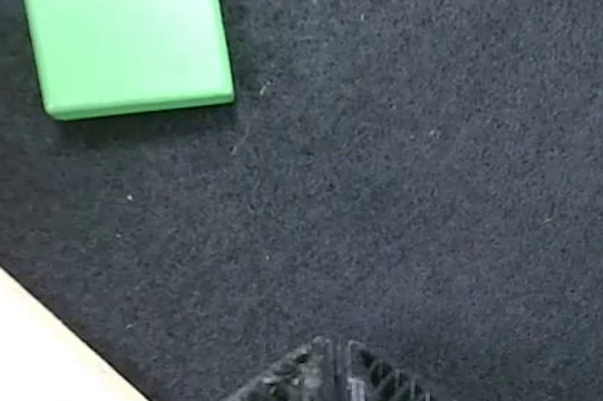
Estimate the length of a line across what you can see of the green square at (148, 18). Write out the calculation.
Real span: about 3.6 cm
Edge pixels: (29, 31), (221, 11)
Span in pixels = sqrt((221 - 29)^2 + (31 - 11)^2) = 193 px
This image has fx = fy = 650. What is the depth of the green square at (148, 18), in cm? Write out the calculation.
Depth = focal length * real span / span in pixels = 650 * 3.6 / 193 = 12.1 cm
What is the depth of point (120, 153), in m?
0.138
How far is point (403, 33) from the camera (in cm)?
15.0
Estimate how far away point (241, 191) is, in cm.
14.4
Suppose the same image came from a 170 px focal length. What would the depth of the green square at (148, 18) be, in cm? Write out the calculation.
Depth = focal length * real span / span in pixels = 170 * 3.6 / 193 = 3.2 cm
